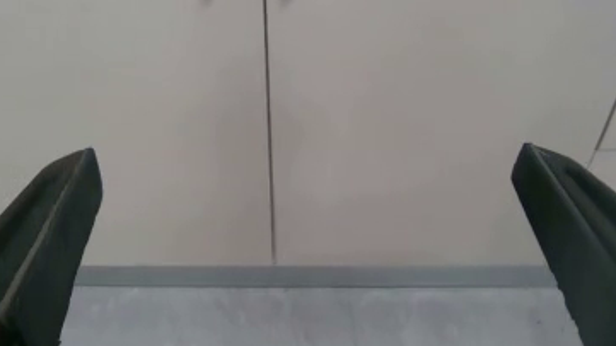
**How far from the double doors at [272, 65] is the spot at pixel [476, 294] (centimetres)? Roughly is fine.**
56 centimetres

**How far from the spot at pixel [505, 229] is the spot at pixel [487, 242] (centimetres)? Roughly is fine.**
4 centimetres

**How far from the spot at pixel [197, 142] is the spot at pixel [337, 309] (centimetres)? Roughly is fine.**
40 centimetres

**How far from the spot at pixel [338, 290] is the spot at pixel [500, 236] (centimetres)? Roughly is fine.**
28 centimetres

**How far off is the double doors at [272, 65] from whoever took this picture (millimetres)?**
614 millimetres

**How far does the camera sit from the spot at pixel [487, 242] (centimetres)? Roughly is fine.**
83 centimetres

